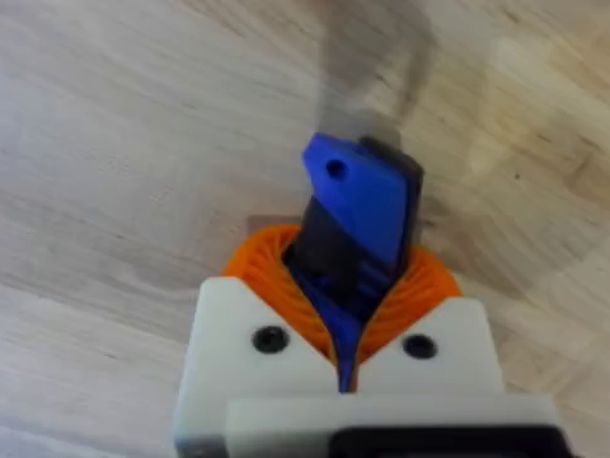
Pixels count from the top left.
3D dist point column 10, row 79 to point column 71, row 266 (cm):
7.7
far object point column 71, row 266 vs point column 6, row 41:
point column 71, row 266
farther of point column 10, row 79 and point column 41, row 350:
point column 41, row 350
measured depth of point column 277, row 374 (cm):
13.0
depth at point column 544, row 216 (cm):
20.2
